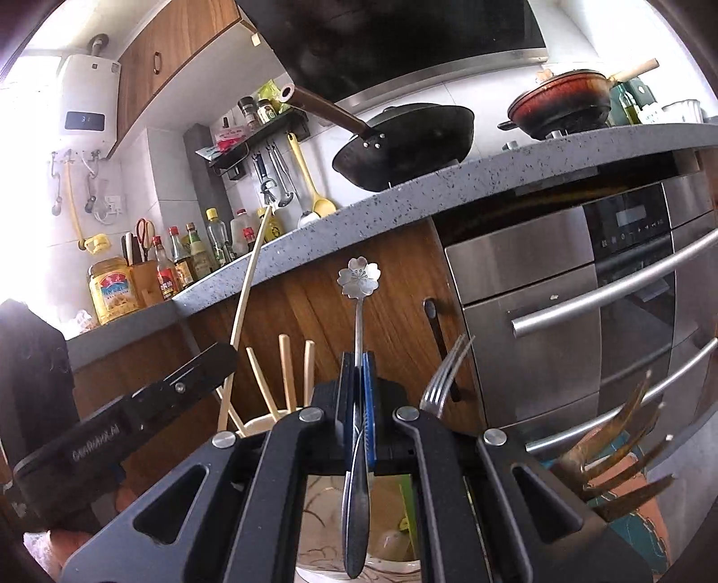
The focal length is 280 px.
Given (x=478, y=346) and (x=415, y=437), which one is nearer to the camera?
(x=415, y=437)

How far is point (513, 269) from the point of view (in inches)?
11.52

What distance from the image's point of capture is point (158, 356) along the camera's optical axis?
0.388 metres

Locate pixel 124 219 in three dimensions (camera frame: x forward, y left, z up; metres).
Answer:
(0.799, 0.940, 0.301)

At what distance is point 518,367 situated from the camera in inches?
12.52

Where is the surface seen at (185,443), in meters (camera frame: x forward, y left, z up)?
(0.370, 0.303, -0.267)

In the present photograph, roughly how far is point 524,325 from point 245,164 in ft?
3.475

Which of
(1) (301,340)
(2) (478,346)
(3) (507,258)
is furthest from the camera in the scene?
(1) (301,340)

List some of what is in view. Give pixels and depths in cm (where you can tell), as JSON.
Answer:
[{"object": "metal spoon", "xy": [359, 279], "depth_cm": 15.1}, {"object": "steel oven", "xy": [583, 287], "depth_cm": 26.7}, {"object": "grey speckled counter", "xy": [404, 197], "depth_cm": 28.2}, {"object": "silver fork", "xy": [444, 376]}, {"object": "wooden utensil", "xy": [244, 298]}]

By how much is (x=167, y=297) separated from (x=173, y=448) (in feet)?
1.650

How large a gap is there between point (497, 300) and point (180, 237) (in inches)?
34.22

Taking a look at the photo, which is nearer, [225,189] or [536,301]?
[536,301]

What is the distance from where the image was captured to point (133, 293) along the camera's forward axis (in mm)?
665

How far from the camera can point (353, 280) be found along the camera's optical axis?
0.496 feet

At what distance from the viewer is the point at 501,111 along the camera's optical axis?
66.5 centimetres

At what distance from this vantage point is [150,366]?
1.206 ft

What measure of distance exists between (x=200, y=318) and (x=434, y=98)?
92.2 cm

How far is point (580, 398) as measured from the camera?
0.301 m
